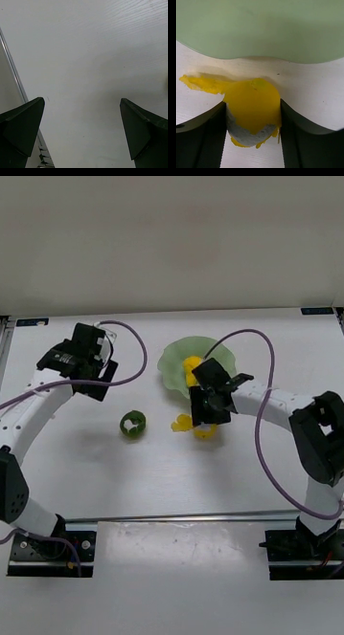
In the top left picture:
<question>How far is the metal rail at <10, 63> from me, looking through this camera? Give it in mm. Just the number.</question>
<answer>429</answer>
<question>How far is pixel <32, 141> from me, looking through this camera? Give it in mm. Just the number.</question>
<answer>121</answer>
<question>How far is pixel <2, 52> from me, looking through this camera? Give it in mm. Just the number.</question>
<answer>438</answer>
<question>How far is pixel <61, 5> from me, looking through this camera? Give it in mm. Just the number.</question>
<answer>292</answer>
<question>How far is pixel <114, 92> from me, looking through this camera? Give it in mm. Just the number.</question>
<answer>299</answer>
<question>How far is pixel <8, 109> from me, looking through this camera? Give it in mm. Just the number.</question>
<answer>459</answer>
